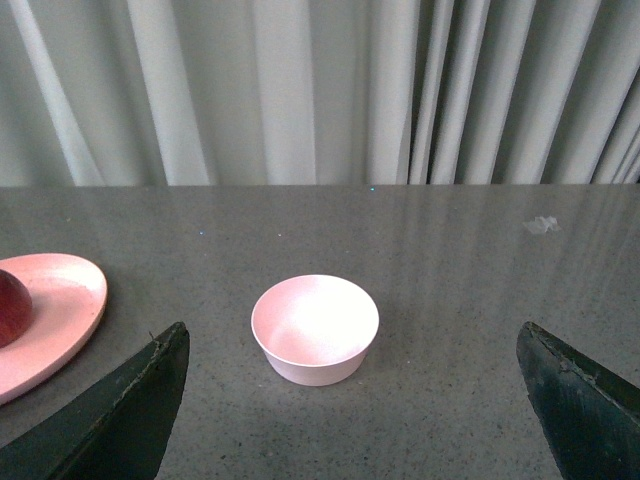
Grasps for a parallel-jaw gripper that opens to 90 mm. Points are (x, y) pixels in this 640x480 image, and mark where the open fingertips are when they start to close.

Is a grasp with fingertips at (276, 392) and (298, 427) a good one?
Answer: No

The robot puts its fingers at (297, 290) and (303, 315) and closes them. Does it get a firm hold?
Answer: Yes

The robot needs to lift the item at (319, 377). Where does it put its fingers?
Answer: [[244, 336], [279, 336]]

